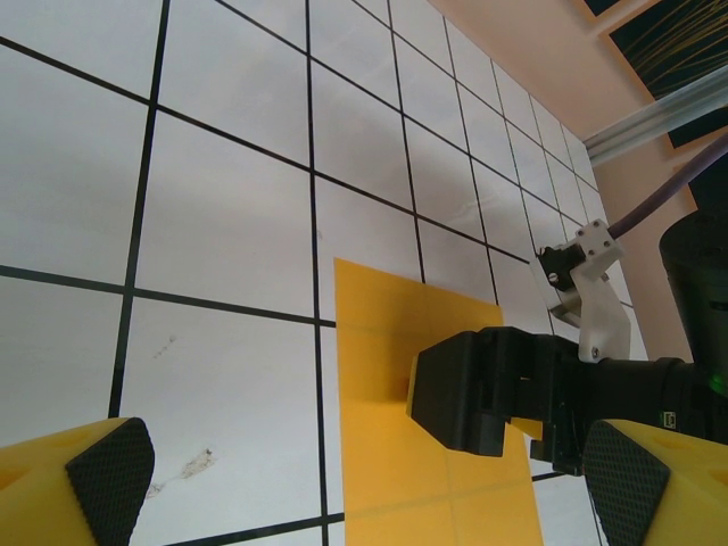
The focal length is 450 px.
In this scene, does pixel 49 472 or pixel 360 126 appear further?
pixel 360 126

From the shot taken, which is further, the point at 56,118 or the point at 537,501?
the point at 537,501

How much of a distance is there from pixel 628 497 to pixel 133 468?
0.09 meters

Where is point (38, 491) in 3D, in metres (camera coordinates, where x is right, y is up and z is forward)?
(-0.047, -0.031, 0.064)

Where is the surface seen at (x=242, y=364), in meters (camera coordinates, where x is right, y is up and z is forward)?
(-0.057, -0.042, 0.215)

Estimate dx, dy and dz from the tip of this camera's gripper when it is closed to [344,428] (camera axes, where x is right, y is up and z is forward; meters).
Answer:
(-0.011, -0.048, 0.149)

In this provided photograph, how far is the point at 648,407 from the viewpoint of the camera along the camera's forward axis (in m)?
0.19

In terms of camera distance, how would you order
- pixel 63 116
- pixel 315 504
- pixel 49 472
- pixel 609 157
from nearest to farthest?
pixel 49 472, pixel 63 116, pixel 315 504, pixel 609 157

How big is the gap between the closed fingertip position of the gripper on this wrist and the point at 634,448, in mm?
49

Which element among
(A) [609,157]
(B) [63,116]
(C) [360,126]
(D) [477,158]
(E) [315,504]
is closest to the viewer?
(B) [63,116]

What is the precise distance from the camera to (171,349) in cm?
19.4

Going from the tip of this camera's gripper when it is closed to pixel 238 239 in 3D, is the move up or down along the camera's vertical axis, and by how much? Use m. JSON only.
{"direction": "up", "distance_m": 0.053}

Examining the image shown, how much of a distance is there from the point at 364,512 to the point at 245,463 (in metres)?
0.07

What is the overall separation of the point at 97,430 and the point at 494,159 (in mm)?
478

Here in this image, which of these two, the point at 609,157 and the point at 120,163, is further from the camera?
the point at 609,157

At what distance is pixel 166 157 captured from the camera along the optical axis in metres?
0.22

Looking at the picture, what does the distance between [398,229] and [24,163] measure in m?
0.22

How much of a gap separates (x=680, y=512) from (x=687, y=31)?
0.78 meters

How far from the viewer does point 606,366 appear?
0.22 m

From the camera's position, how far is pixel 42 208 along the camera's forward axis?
6.98 inches

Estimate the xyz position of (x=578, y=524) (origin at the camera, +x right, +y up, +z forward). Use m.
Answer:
(0.181, -0.209, 0.373)

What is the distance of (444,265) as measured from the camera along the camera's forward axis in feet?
1.18

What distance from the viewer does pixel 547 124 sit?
0.67m

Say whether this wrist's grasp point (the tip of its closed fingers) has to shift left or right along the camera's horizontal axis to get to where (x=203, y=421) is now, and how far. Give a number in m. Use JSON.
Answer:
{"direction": "left", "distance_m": 0.070}

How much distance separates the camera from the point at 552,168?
61.6cm

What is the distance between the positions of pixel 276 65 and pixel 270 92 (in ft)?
0.09

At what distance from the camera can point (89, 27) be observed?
216mm
